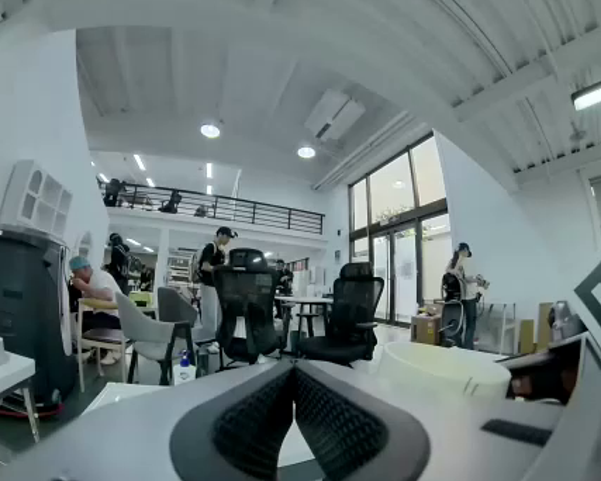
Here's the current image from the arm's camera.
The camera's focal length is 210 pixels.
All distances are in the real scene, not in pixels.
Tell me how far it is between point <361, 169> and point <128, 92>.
around 6.78 meters
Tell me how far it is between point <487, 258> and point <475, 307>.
around 1.09 meters
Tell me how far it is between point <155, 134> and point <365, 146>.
around 5.83 meters
